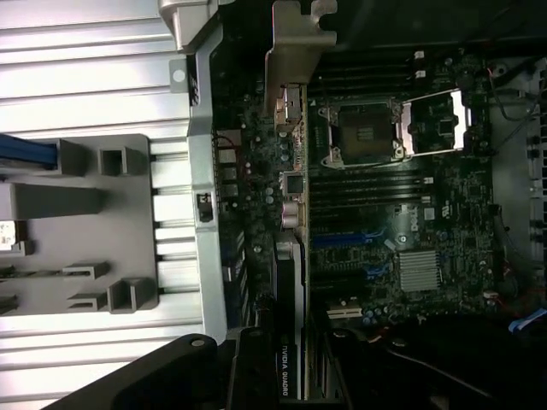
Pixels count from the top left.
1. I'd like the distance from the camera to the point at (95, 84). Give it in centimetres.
Maybe 39.4 cm.
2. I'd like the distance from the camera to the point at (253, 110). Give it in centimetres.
Maybe 37.6 cm.
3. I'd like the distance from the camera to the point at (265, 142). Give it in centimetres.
Maybe 37.7 cm.
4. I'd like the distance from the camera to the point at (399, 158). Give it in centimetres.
Maybe 37.5 cm.
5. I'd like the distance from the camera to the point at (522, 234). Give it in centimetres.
Maybe 39.7 cm.
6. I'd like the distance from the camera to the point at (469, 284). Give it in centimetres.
Maybe 38.5 cm.
